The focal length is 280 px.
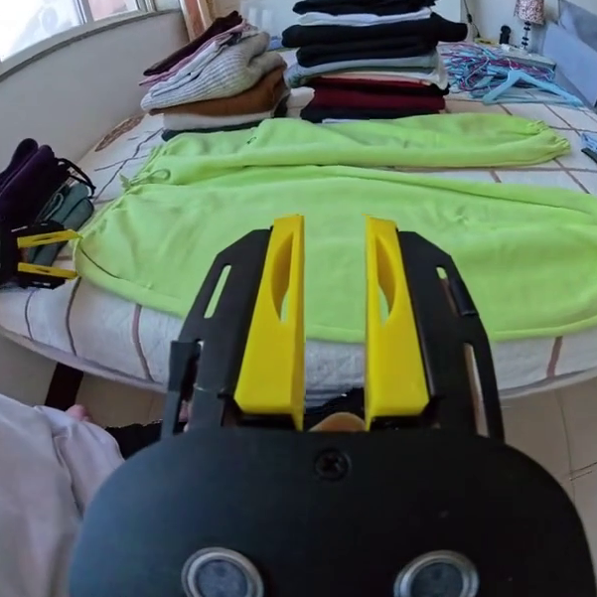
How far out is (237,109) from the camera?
51.2cm

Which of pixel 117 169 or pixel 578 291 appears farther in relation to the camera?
pixel 117 169

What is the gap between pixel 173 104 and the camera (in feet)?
1.660

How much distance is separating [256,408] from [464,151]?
0.450 m

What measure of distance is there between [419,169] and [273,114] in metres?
0.368

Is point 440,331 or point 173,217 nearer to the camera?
point 440,331

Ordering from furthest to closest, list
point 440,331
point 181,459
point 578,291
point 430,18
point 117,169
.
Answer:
1. point 117,169
2. point 430,18
3. point 578,291
4. point 440,331
5. point 181,459

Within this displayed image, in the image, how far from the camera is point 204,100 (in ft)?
1.643

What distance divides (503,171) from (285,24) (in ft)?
6.294

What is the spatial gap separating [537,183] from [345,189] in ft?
0.998

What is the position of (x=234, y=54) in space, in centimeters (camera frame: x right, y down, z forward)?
(-15.0, -48.0, 41.7)

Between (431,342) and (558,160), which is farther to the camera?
(558,160)

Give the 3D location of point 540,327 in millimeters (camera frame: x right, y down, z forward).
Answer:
(237, 38, 209)

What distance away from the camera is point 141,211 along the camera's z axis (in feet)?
1.368

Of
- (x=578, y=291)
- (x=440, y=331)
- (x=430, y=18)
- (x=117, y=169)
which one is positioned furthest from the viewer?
(x=117, y=169)

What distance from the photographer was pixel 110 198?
1.698 feet

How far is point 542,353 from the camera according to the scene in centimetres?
22.0

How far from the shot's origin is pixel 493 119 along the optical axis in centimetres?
37.6

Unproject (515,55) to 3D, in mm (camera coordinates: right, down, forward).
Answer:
(1264, -1425, 886)

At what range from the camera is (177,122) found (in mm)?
556

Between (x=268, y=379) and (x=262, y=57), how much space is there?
0.716 metres

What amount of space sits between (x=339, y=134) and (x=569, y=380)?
504mm

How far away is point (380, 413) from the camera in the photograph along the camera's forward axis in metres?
0.063
